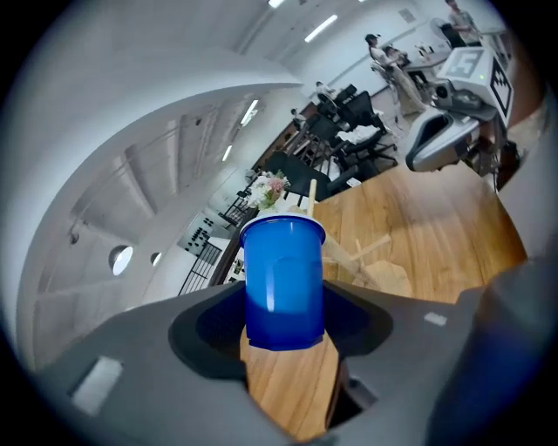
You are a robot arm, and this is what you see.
What depth does the camera see the surface at <399, 241> at?
Answer:
291mm
distance from camera to the surface at <165, 281>?
Answer:
3888mm
Estimate the distance between the camera and the surface at <184, 176>.
Answer:
4538mm
I'd like to know the distance between the surface at <165, 281> and the surface at <306, 174>.
Answer:
6237mm
Less than 2000mm from the camera: is that where the surface at <306, 174> is? (yes/no)
Answer:
Yes
